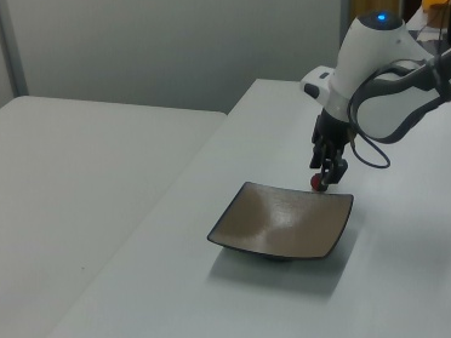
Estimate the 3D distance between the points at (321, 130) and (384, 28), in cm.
22.7
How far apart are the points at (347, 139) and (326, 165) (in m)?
0.07
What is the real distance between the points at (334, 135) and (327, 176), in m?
0.08
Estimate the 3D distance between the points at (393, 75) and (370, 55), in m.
0.06
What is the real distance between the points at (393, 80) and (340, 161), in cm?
23.6
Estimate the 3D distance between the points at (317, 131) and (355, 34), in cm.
27.0
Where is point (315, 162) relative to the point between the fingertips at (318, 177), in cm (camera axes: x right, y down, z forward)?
-0.4, -3.0, 0.9
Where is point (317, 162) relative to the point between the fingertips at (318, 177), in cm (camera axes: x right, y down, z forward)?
-0.1, -3.0, 0.9
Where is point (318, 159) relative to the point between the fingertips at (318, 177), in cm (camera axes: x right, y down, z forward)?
0.0, -3.6, 0.1
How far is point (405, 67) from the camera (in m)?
1.15
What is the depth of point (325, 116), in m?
1.30
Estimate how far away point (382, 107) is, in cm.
111.1
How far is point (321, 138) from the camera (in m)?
1.37
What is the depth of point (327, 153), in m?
1.36
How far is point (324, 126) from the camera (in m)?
1.31
